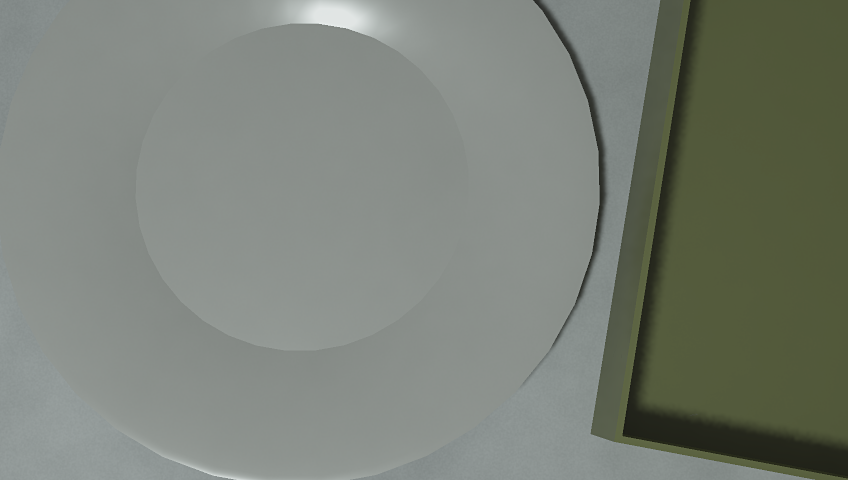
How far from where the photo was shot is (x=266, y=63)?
1.150 ft

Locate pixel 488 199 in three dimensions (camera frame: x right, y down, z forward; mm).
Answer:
(22, -14, 342)

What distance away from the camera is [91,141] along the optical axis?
0.341 metres

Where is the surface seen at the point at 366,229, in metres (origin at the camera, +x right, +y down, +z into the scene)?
(-0.020, -0.004, 0.343)

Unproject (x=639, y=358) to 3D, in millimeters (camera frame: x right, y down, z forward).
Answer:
(72, 40, 338)

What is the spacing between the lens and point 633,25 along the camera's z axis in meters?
0.357

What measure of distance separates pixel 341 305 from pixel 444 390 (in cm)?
4.5

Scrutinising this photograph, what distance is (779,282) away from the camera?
34.2 centimetres

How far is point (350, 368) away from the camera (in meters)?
0.333

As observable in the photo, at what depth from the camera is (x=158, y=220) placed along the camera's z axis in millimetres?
343

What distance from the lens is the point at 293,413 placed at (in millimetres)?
327

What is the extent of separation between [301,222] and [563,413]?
11.0 centimetres

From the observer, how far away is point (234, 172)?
13.60 inches

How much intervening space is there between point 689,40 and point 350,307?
0.151m

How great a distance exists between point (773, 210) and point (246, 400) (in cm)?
18.9

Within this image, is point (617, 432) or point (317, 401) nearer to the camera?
point (617, 432)

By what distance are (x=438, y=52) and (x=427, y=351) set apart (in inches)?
4.05

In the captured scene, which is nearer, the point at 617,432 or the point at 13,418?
the point at 617,432

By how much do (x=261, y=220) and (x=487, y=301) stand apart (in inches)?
3.21

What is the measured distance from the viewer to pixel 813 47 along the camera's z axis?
0.353m
